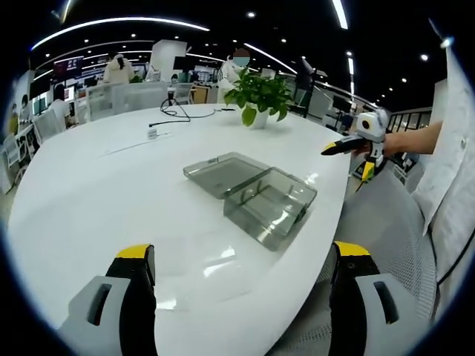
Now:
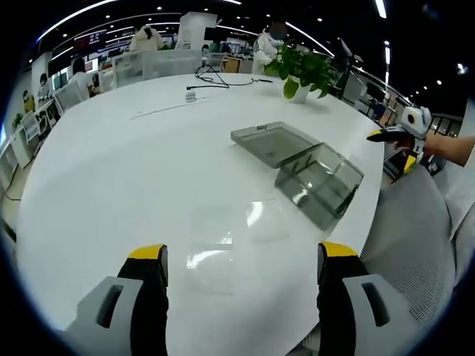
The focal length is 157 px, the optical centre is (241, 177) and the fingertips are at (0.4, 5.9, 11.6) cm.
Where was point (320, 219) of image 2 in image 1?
[271, 241]
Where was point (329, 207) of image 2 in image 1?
[280, 228]
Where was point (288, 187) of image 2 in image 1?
[237, 215]
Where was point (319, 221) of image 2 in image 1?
[270, 243]
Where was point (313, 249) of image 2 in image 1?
[264, 270]
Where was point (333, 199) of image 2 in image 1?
[284, 221]
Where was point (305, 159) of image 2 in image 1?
[255, 185]
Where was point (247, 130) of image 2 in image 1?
[198, 165]
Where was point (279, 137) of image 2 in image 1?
[232, 167]
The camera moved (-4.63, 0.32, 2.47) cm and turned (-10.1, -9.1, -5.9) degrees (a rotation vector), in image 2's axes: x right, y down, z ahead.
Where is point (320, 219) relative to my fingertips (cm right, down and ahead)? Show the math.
In image 1: (271, 241)
Lens distortion: too large to triangulate
Depth by eye ≈ 19.7 cm
Right of the camera ≈ 11.3 cm
Down from the camera ≈ 6.0 cm
From the fingertips = (right, down, depth) − fingertips = (11.3, 6.0, 19.7) − (0.4, 5.9, 11.6) = (10.9, 0.1, 8.1) cm
Between the fingers? no
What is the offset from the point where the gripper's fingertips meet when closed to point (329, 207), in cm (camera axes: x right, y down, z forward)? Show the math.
In image 1: (280, 228)
Lens distortion: too large to triangulate
Depth by eye ≈ 17.5 cm
Right of the camera ≈ 11.3 cm
Down from the camera ≈ 3.8 cm
From the fingertips = (right, down, depth) − fingertips = (11.3, 3.8, 17.5) − (0.4, 5.9, 11.6) = (10.9, -2.1, 5.9) cm
Between the fingers? no
